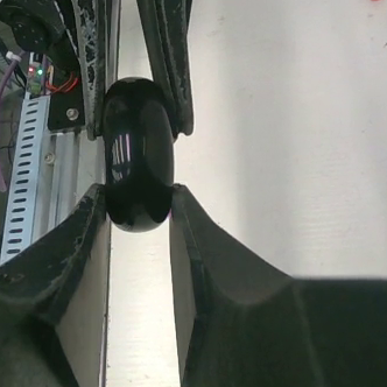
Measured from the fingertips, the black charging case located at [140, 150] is 2.5 cm away.
